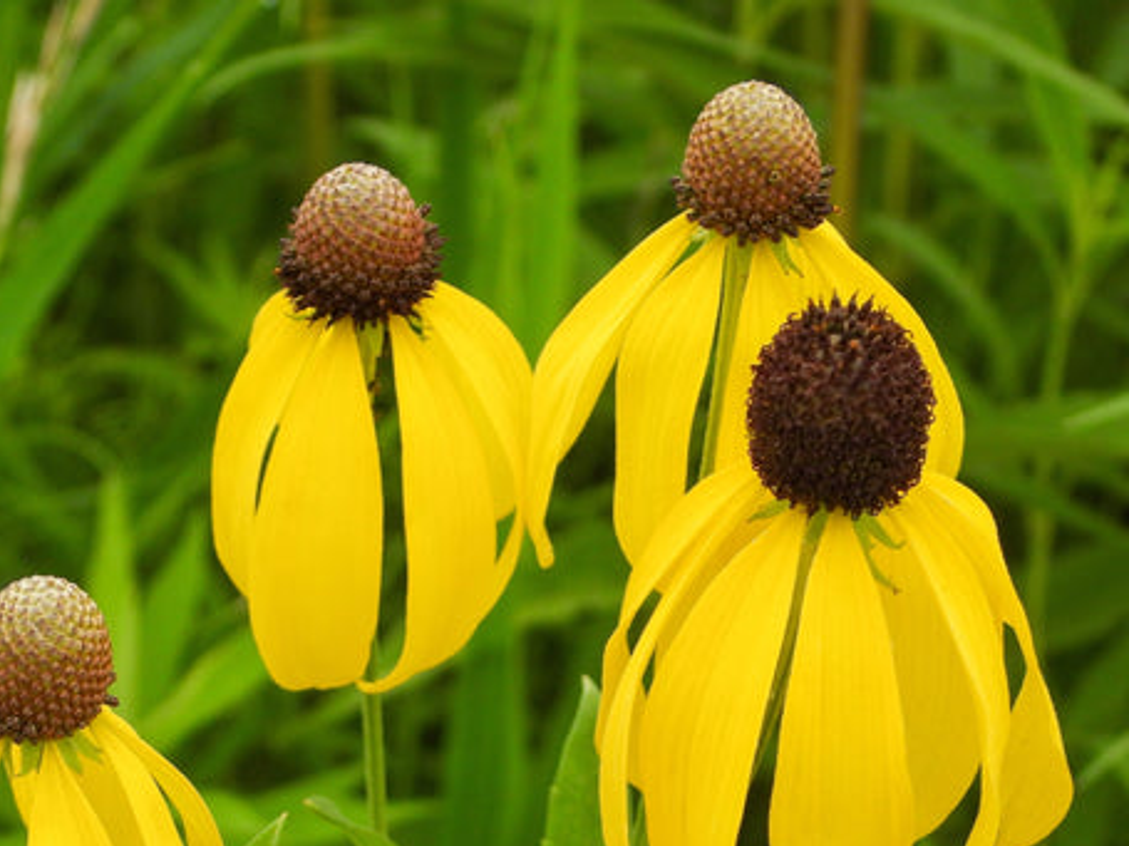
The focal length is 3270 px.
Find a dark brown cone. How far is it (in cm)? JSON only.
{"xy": [839, 410], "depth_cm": 25.3}
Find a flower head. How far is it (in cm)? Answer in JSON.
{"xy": [825, 663], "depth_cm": 25.5}
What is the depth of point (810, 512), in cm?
26.4
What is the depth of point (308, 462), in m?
0.28
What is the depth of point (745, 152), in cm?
28.4
